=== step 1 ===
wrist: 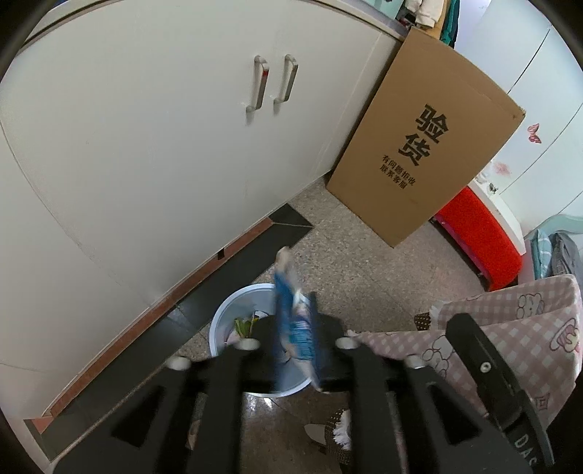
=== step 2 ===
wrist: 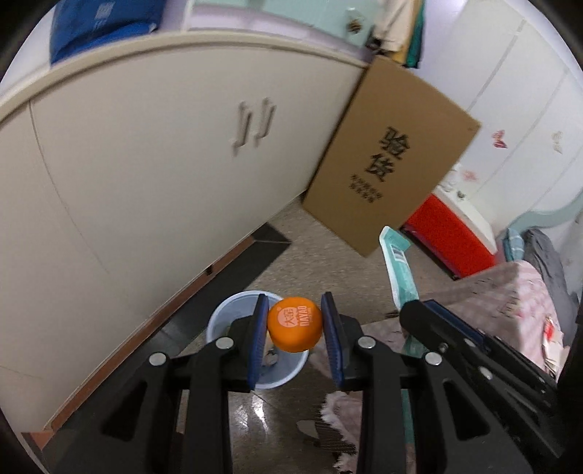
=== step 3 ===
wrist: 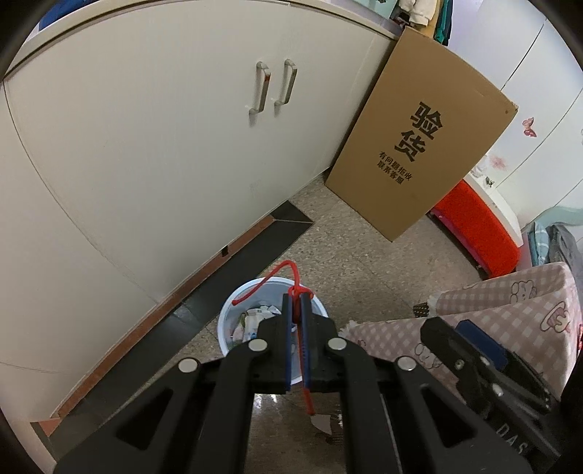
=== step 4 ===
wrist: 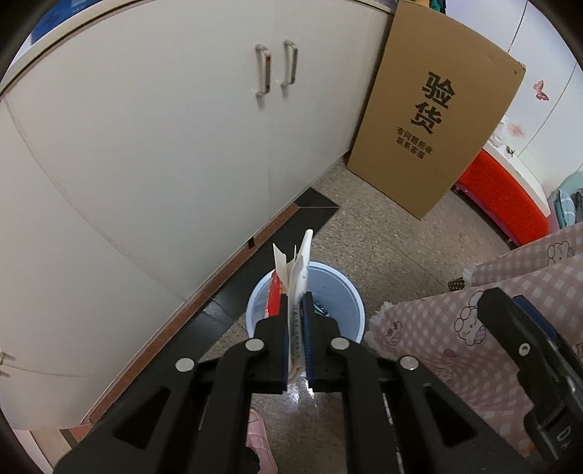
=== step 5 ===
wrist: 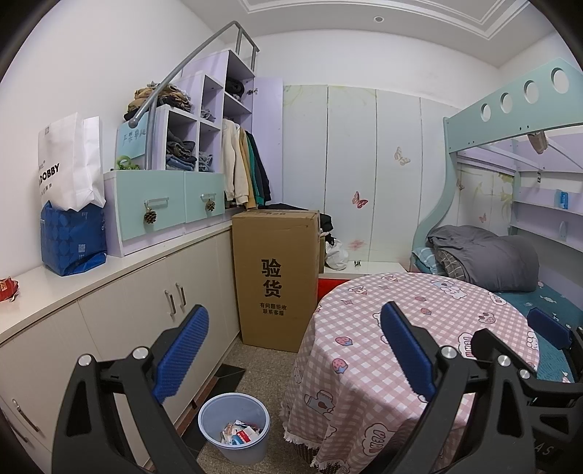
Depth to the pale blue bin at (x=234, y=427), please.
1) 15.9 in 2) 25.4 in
2

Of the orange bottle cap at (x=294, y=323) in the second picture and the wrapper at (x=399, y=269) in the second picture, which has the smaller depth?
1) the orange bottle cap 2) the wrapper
1

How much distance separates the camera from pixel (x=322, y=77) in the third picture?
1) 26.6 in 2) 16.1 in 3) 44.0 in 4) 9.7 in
2

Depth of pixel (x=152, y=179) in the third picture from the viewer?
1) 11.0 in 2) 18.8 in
1

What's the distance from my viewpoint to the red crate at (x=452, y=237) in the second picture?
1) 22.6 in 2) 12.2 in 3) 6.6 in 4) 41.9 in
4

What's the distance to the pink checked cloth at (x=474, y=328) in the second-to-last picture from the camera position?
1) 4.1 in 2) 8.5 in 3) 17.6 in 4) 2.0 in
2

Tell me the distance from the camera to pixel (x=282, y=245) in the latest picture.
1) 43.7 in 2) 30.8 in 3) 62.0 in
1

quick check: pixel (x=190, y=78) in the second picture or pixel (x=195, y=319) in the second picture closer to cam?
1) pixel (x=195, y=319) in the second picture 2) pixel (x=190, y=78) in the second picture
2

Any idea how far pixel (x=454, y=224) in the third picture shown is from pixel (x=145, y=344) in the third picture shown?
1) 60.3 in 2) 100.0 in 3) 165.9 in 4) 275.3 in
1

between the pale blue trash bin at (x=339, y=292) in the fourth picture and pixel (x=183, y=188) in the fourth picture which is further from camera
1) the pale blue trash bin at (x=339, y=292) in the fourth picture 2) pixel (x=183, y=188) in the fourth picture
1

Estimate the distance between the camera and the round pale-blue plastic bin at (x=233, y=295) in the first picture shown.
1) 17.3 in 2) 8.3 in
1

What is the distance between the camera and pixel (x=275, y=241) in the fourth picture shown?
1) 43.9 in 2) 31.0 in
2

